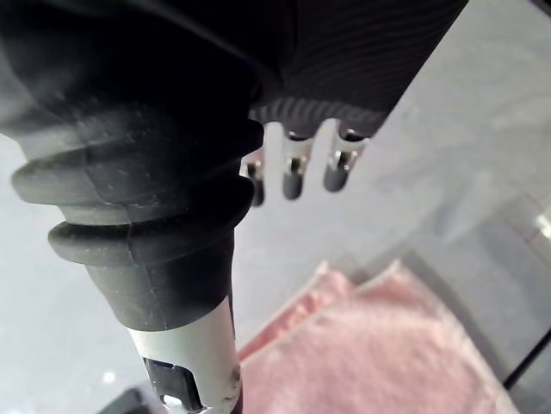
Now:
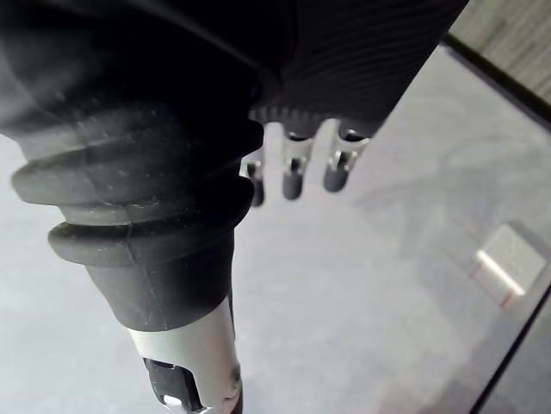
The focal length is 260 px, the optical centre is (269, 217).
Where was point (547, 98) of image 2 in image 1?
out of view
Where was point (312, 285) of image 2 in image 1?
[350, 251]
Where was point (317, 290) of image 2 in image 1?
[355, 256]
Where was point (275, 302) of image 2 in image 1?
[313, 265]
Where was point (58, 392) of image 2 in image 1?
[120, 332]
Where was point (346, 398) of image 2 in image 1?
[379, 357]
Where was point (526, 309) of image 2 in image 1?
out of view
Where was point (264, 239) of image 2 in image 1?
[304, 204]
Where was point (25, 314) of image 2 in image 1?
hidden
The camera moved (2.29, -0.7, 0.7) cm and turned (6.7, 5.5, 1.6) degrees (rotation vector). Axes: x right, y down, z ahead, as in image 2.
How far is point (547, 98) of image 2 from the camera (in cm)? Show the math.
Match in image 1: out of view, so can't triangulate
Depth by eye ≈ 55.4 cm
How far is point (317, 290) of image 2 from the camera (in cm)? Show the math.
Match in image 1: (355, 256)
Lens distortion: small
With the camera's turn undone = (355, 256) rotated by (-6.7, -5.5, -1.6) degrees = (331, 284)
Shift in x = 331 − 317 = 14 px
Pixels from centre = 331 − 269 = 62 px
Depth = (focal length × move right − pixels from centre × move ahead) / shift = (260 × 2.29 − 62 × 0.7) / 14 = (595.4 − 43.4) / 14 = 552 / 14 = 39.4 cm
